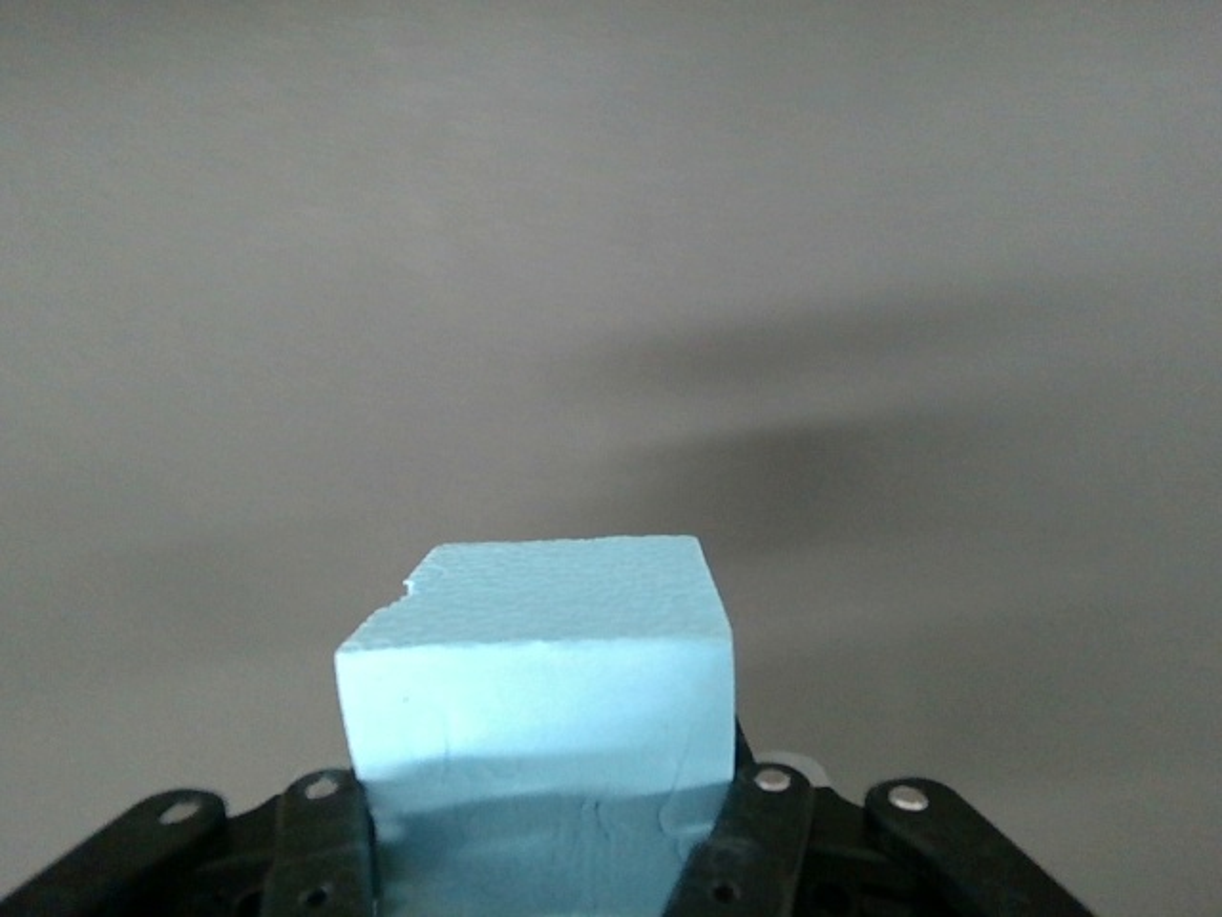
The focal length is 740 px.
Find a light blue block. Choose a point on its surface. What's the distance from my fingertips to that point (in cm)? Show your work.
Where the fingertips would meet: pixel (570, 746), depth ≈ 16.4 cm
Light blue block: pixel (537, 702), depth ≈ 10.4 cm
Ahead = object depth - fingertip depth = 10.4 - 16.4 = -6.0 cm
Right of the fingertips ≈ -0.1 cm
Down from the fingertips ≈ -2.9 cm
Distance = √(ahead² + right² + down²) = √((-6.0)² + (-0.1)² + (-2.9)²) = 6.7 cm
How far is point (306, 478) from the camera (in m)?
0.39
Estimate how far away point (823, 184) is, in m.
0.35
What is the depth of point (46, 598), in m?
0.41
